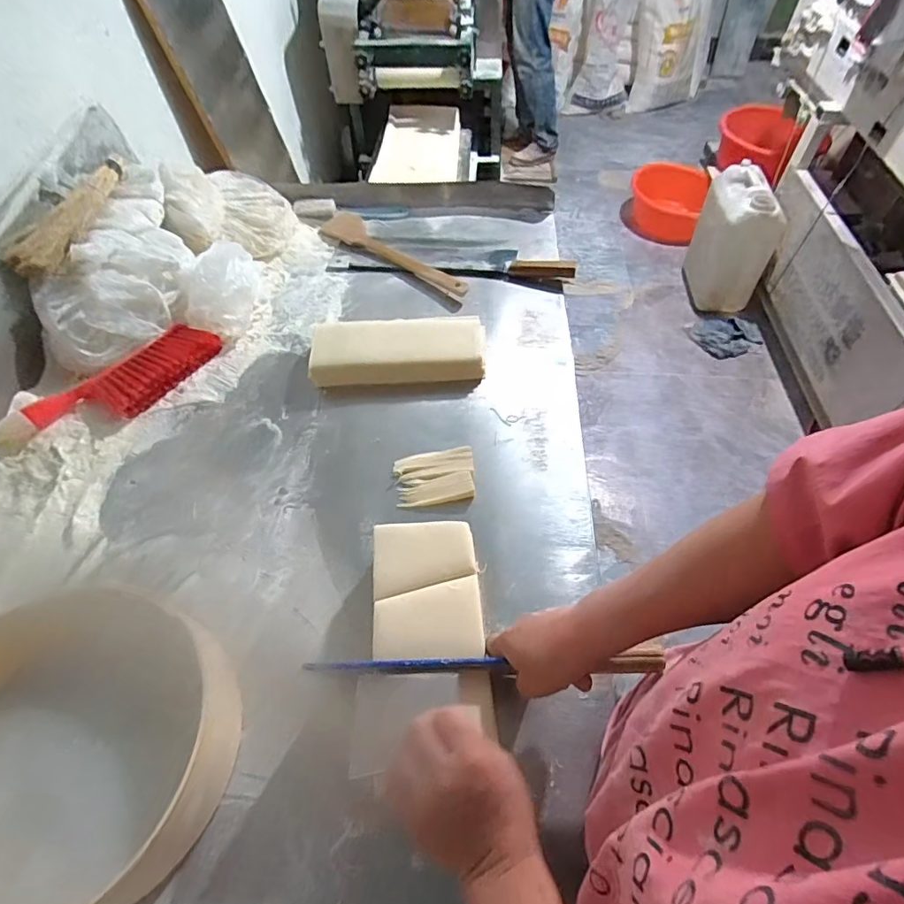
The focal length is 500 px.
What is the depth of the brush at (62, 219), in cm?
75.4
